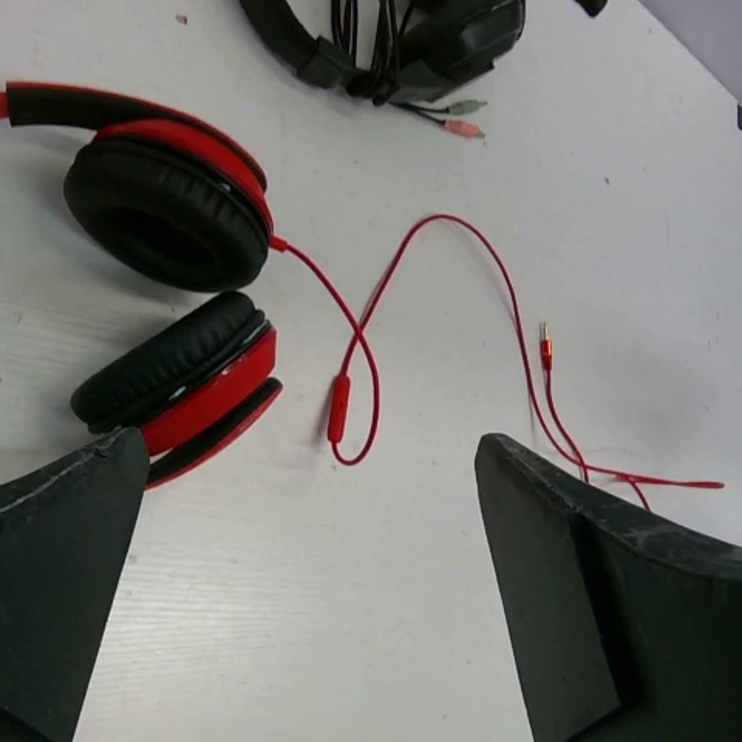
[request] Can I get the width of the black-padded earcup seen at (147, 200)?
[reply] 8.4 cm.
[request] What's the depth to the black-padded earcup seen at (147, 200)?
[reply] 23.4 cm.
